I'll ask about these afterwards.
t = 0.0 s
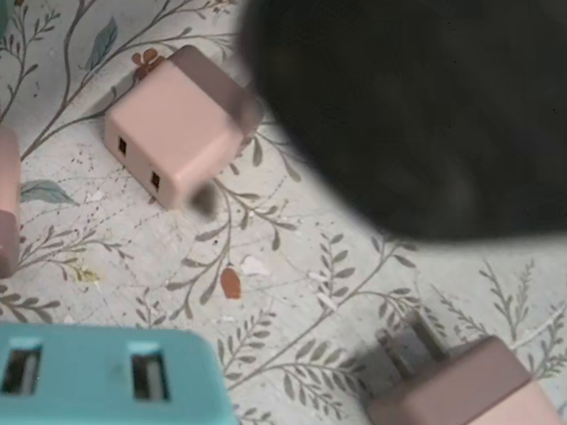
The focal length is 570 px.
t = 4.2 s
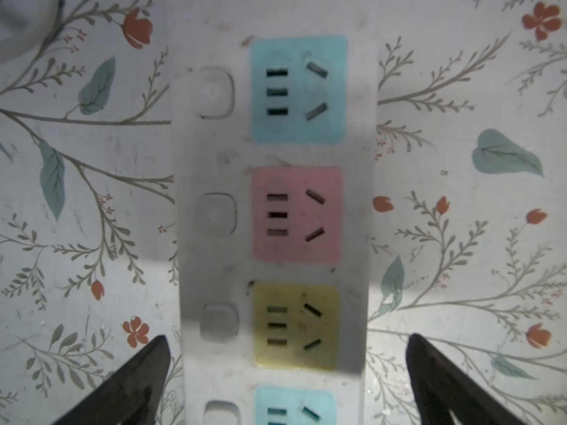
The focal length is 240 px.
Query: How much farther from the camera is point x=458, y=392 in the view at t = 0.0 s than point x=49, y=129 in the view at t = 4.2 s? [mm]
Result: 68 mm.
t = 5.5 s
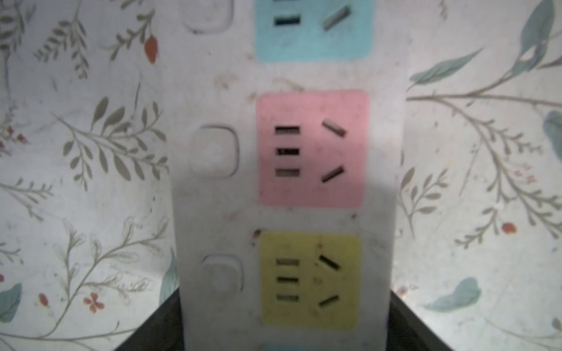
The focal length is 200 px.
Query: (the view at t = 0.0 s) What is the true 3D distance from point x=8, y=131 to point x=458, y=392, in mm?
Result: Approximately 160 mm.
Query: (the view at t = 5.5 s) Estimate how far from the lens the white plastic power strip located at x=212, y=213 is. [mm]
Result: Approximately 68 mm.
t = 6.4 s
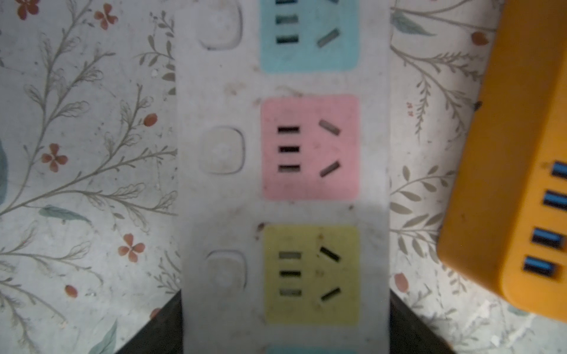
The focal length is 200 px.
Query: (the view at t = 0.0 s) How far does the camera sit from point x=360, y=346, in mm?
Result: Approximately 222 mm.
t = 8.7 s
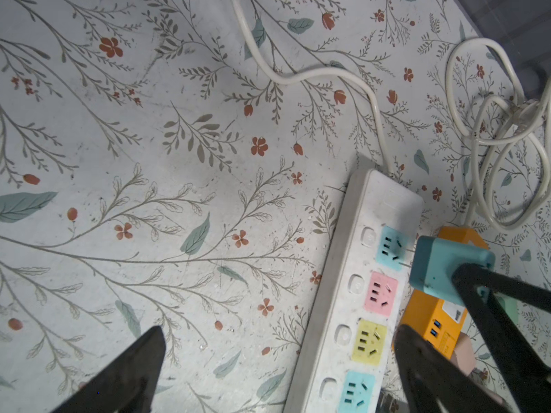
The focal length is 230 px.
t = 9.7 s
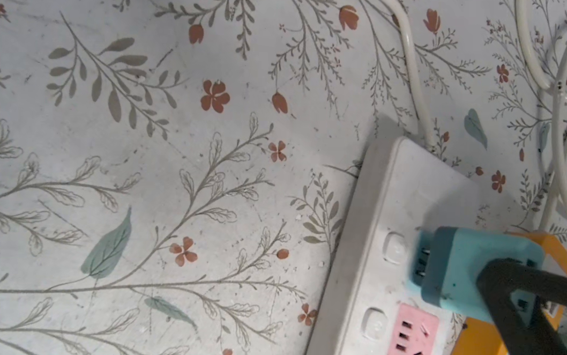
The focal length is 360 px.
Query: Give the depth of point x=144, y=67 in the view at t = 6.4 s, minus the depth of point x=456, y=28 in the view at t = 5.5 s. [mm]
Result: 24 mm.
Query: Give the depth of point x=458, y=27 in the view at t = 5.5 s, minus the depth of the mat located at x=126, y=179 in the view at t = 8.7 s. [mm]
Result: -95 mm.
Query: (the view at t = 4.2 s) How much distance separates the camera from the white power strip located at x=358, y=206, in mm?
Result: Approximately 86 mm.
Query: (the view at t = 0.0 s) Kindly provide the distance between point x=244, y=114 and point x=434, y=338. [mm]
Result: Approximately 98 mm.
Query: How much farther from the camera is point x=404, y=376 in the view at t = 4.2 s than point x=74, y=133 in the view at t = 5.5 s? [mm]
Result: 23 mm.
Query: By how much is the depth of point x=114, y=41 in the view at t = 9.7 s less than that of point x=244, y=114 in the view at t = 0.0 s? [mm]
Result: 35 mm.
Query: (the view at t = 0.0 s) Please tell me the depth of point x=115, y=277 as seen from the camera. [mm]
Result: Approximately 201 mm.
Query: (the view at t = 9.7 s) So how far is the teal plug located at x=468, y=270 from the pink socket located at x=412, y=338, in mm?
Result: Approximately 52 mm.
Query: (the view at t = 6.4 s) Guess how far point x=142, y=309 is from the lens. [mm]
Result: Approximately 107 mm.
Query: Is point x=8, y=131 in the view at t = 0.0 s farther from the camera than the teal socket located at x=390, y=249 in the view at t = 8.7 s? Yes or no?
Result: No.
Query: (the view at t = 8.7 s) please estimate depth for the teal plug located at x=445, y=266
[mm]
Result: Approximately 172 mm.
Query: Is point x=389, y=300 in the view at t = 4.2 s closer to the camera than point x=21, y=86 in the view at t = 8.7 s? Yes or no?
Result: Yes.
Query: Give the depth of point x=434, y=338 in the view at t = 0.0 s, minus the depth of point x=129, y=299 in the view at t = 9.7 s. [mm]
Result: 65 mm.
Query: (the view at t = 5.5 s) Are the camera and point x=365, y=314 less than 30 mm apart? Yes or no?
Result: No.
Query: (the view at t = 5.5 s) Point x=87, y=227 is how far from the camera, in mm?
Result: Approximately 108 mm.
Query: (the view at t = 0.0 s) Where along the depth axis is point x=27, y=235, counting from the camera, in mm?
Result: Approximately 195 mm.
